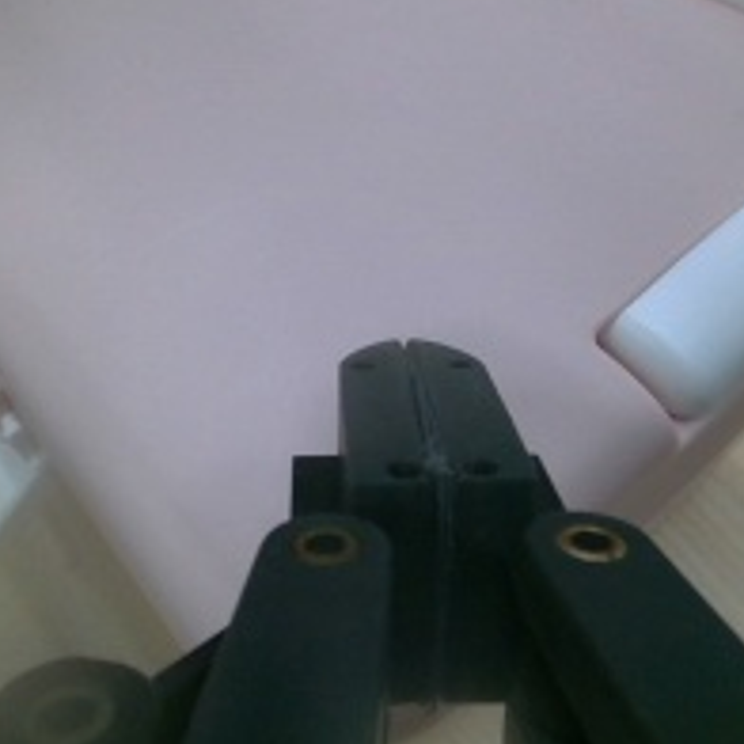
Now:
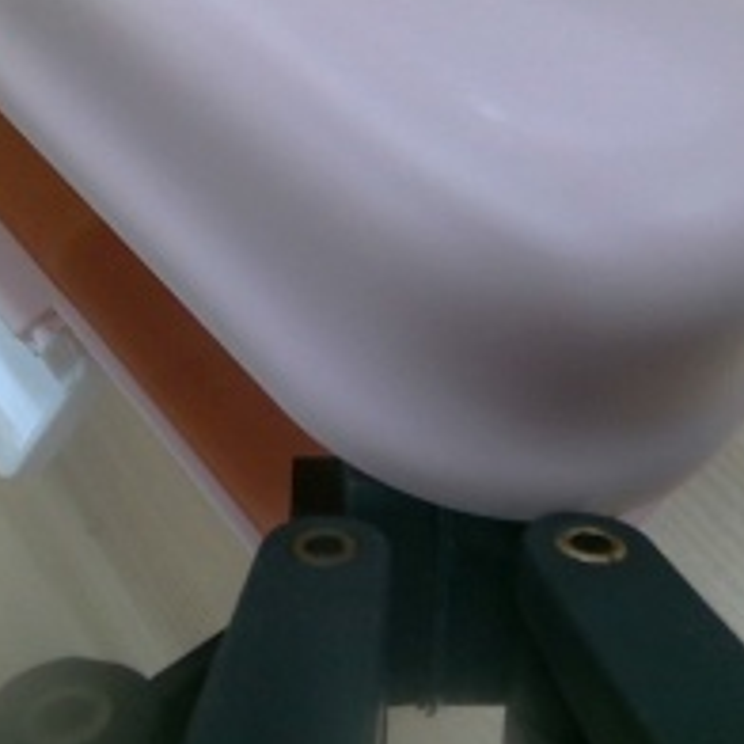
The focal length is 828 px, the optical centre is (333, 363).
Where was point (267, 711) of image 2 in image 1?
on the gripper
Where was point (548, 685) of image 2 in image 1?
on the gripper
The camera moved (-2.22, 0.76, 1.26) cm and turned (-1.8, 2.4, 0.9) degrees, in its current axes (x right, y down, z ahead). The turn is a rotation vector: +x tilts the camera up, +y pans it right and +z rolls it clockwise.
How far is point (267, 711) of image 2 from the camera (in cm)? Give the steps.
In image 1: it moves with the camera, so can't triangulate
Estimated depth ≈ 5.3 cm
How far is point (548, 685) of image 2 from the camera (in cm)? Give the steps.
In image 1: it moves with the camera, so can't triangulate
Estimated depth ≈ 7.2 cm
